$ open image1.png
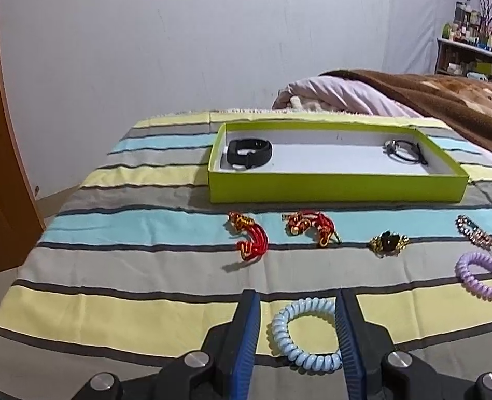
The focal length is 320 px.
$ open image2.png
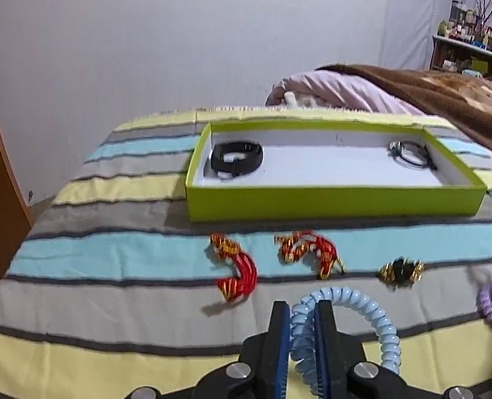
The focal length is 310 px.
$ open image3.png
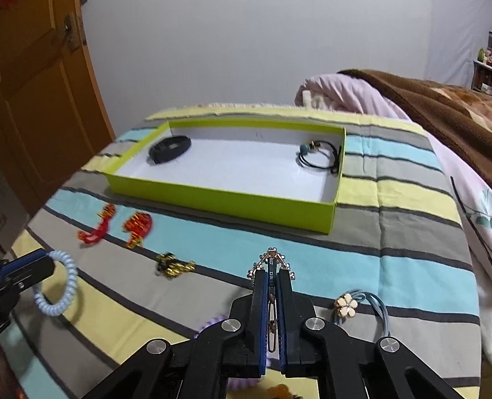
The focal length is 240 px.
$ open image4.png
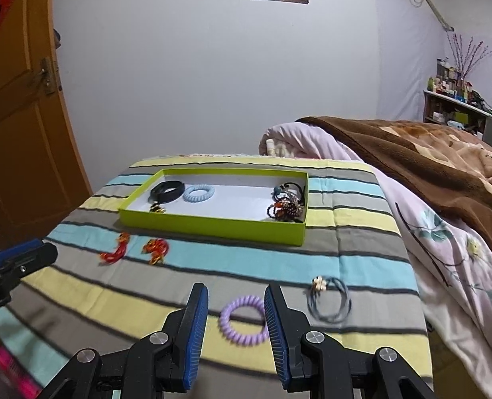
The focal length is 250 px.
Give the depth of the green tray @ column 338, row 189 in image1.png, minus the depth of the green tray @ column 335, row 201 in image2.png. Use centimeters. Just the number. 5.6
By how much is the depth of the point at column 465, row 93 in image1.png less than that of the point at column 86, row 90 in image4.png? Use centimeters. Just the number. 19.7
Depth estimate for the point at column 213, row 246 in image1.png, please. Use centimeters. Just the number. 25.8
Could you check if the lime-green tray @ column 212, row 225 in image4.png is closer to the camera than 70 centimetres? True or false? True
